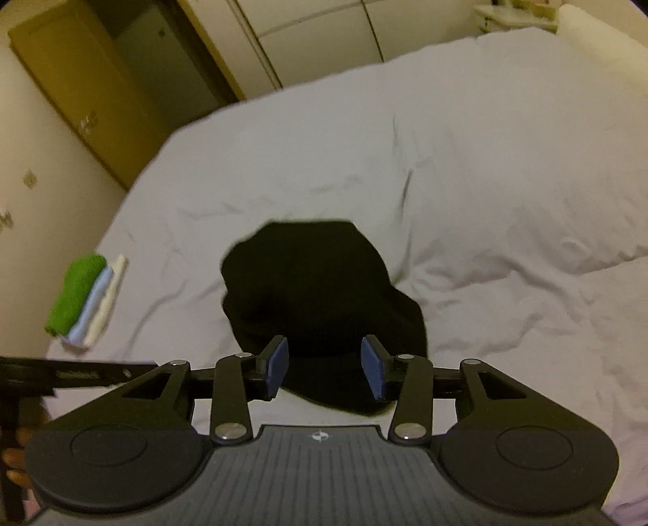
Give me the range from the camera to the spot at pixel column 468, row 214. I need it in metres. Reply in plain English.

From the viewpoint of this photo, the spot at pixel column 468, row 214 is 0.446 metres away.

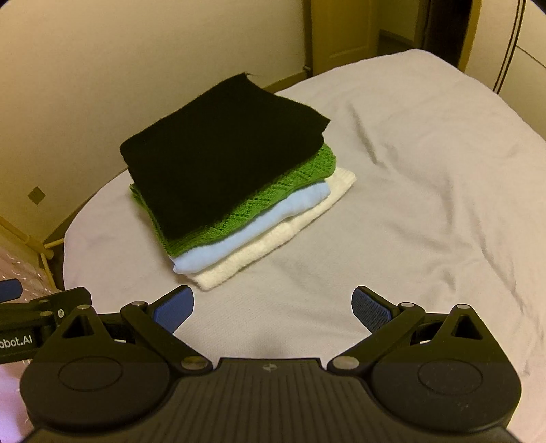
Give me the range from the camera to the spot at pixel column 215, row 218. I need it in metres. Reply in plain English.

From the viewpoint of this photo, the spot at pixel column 215, row 218 is 0.303 metres away.

